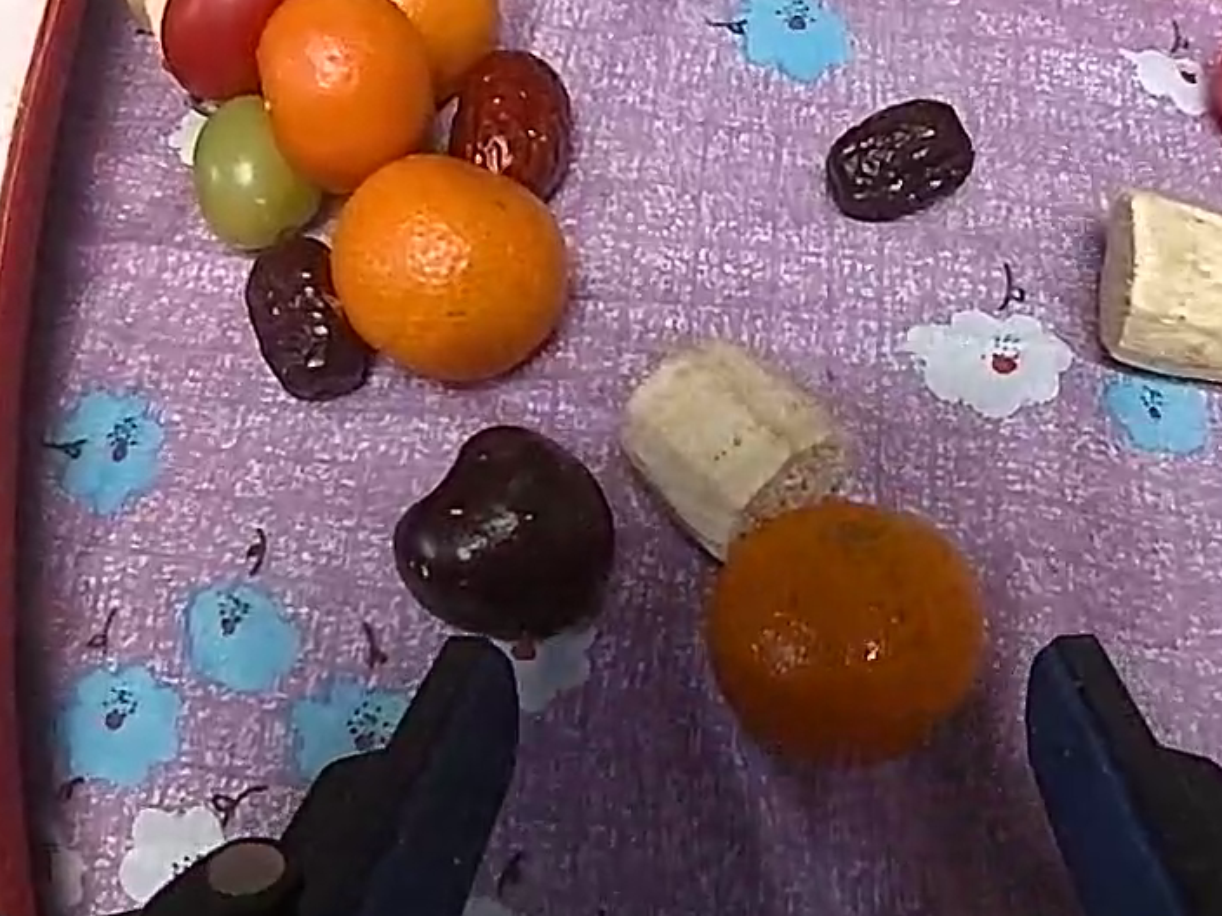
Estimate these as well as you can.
* **object width the orange @ 845,626 (millimeters):** 34
* **nearer the camera, the mandarin @ 345,61 or the orange @ 845,626:** orange
* **the mandarin @ 345,61 / the orange @ 845,626 distance (millimeters):** 109
